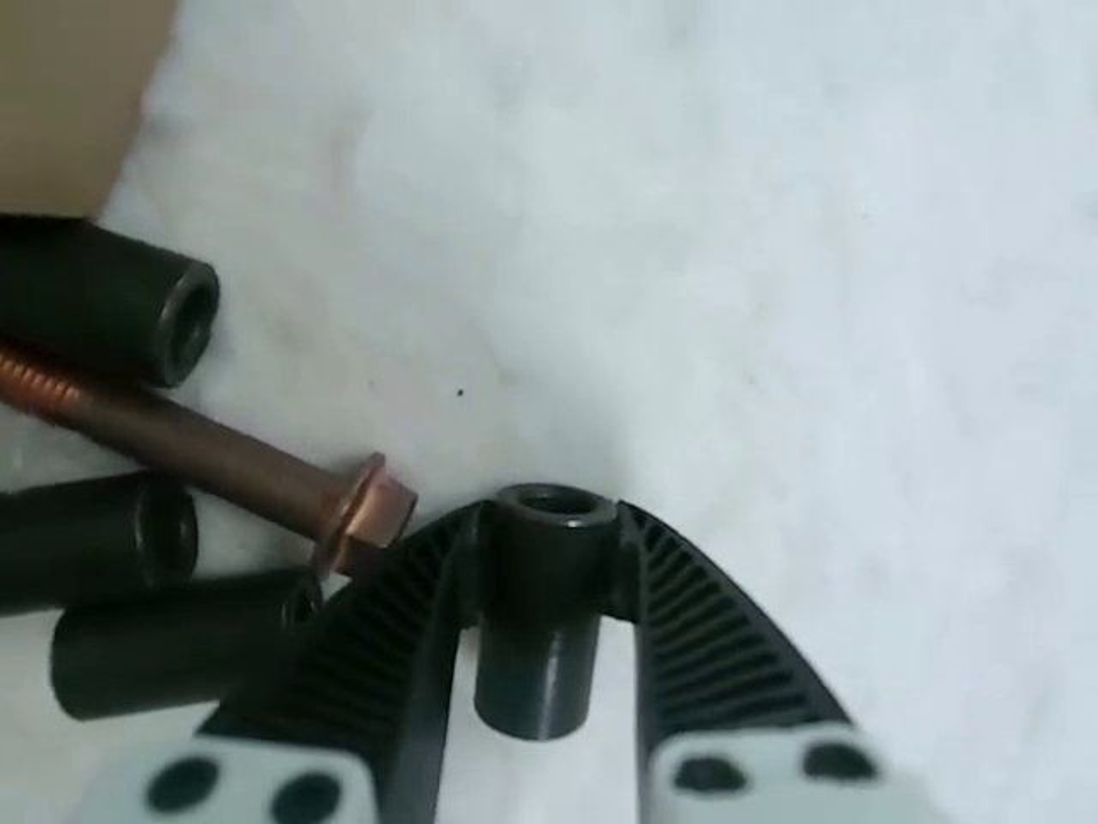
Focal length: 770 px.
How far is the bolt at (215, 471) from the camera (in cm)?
10.5
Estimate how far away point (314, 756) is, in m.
0.077
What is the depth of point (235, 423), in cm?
11.6
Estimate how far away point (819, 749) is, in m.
0.076
